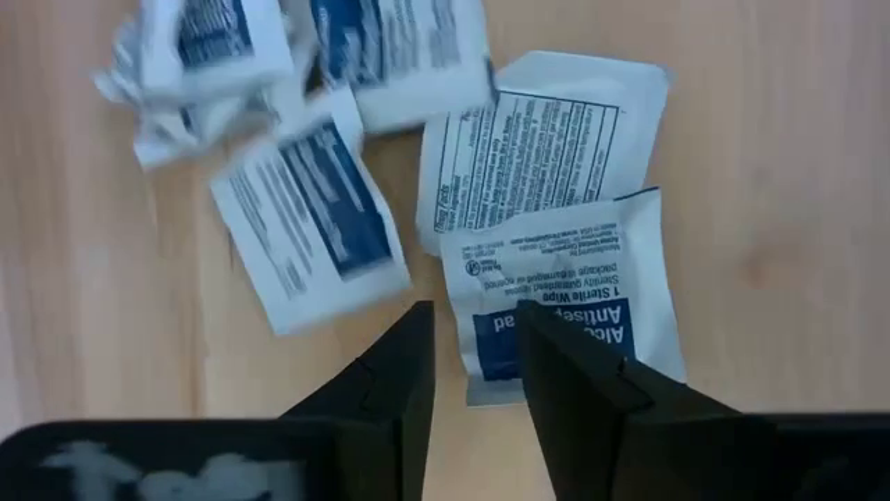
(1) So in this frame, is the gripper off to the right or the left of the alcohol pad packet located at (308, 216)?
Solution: right
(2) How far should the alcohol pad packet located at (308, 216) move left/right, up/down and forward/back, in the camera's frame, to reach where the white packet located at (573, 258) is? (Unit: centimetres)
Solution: right by 6.4 / down by 1.0 / back by 1.7
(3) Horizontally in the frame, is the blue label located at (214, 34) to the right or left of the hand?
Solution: left
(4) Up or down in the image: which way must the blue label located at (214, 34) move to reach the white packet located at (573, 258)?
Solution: down
